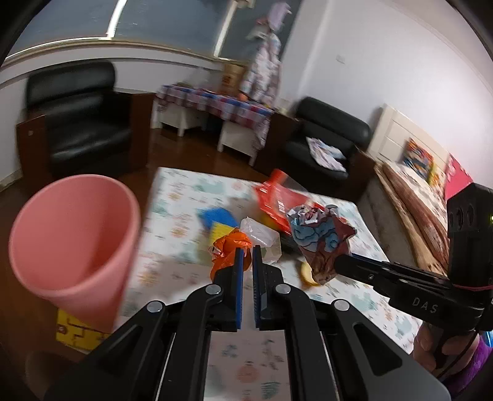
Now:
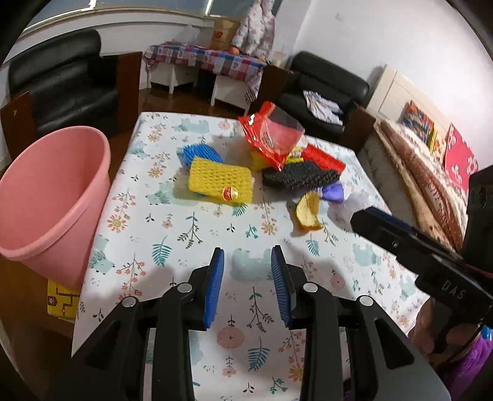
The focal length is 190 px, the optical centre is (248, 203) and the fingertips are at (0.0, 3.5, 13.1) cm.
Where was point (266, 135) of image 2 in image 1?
[277, 201]
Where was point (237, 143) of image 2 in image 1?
[250, 206]
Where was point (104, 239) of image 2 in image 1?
[136, 292]
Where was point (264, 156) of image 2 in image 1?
[275, 222]
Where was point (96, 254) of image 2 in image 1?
[129, 304]
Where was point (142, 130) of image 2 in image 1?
[163, 187]
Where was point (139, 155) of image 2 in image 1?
[162, 214]
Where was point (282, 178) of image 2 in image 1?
[291, 242]
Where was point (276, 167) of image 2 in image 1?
[286, 231]
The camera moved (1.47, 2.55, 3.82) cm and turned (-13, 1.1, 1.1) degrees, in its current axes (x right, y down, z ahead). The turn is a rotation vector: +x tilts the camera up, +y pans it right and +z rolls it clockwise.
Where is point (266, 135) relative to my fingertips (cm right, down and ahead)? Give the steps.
Same point in image 1: (277, 201)
Lens distortion: too large to triangulate
Depth by eye ≈ 26.6 cm
Right of the camera ≈ 2.8 cm
Down from the camera ≈ -10.0 cm
From the fingertips = (right, down, depth) - fingertips = (2.8, -10.0, 26.6) - (0.0, 3.5, 13.1) = (2.8, -13.5, 13.5) cm
If I closed now, would that point be between the fingertips? no
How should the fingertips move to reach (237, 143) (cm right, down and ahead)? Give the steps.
Same point in image 1: (250, 206)
Lens distortion: too large to triangulate
Depth by eye ≈ 31.9 cm
Right of the camera ≈ -1.9 cm
Down from the camera ≈ -10.3 cm
From the fingertips = (right, down, depth) - fingertips = (-1.9, -10.3, 31.9) - (0.0, 3.5, 13.1) = (-1.9, -13.8, 18.8) cm
If I closed now, would that point be between the fingertips? no
